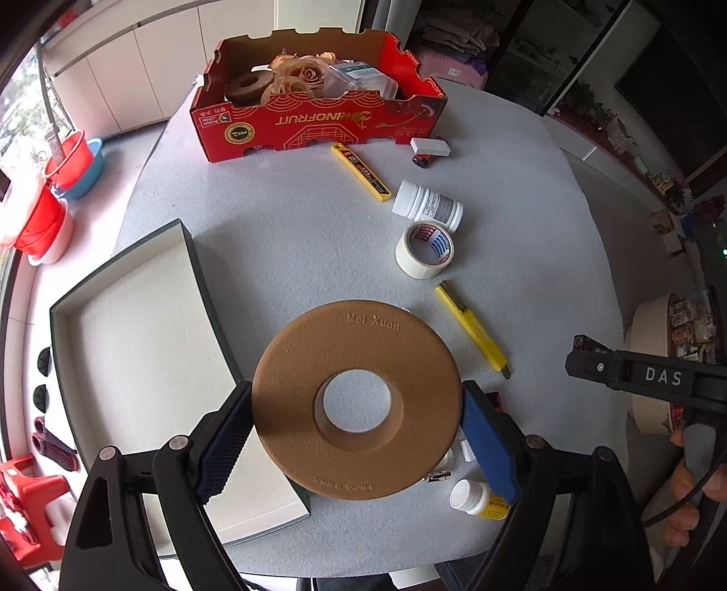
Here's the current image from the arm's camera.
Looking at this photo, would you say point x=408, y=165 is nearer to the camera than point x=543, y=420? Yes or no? no
